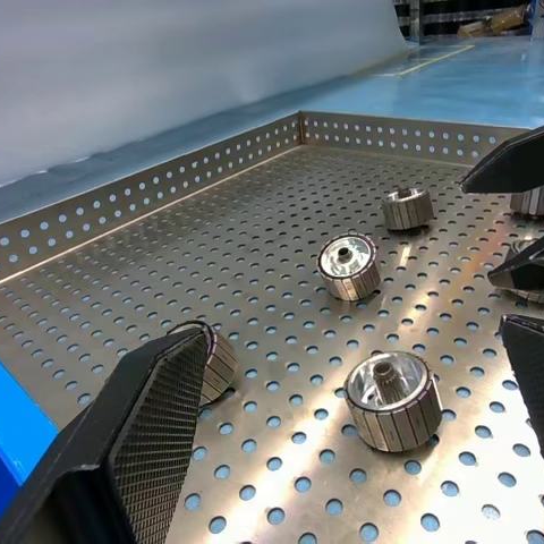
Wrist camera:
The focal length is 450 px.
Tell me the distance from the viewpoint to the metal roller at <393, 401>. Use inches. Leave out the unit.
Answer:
6.8
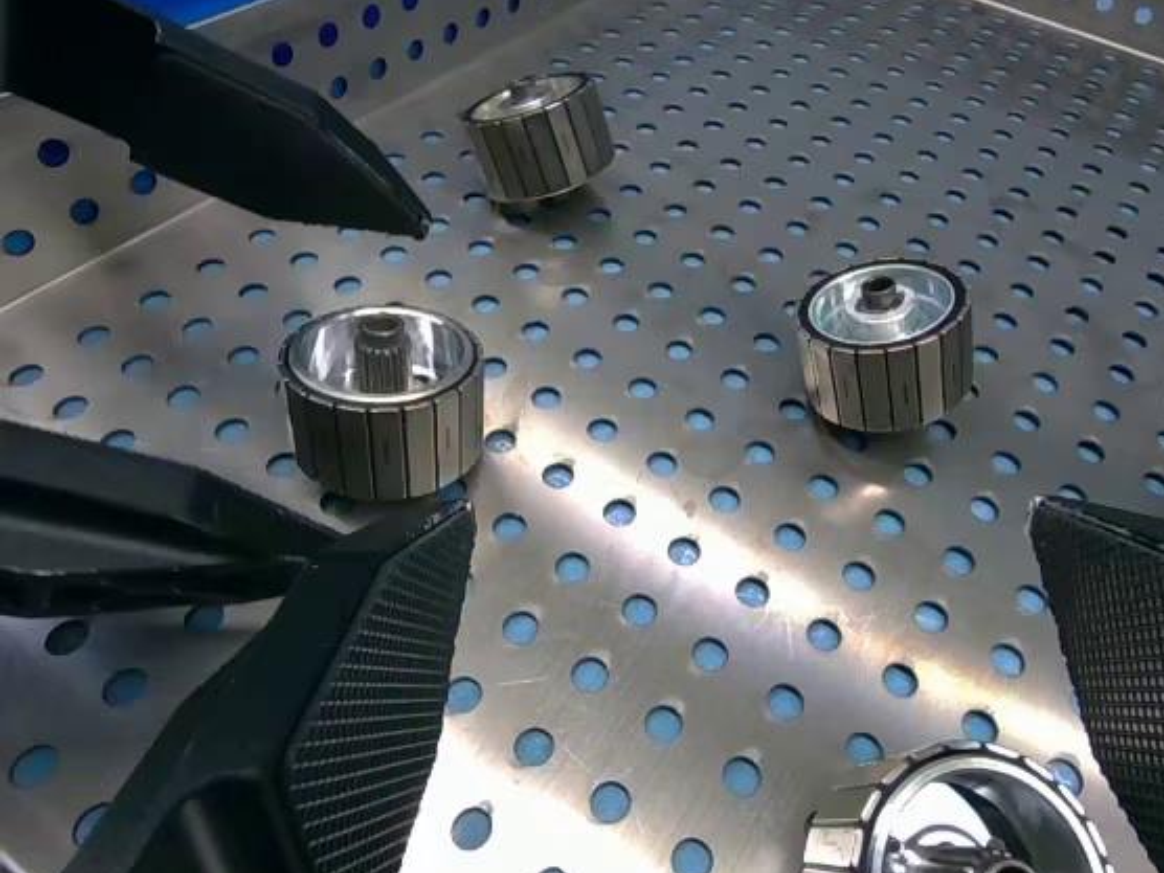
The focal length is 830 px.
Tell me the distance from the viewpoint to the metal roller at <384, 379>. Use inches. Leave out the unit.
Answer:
6.4
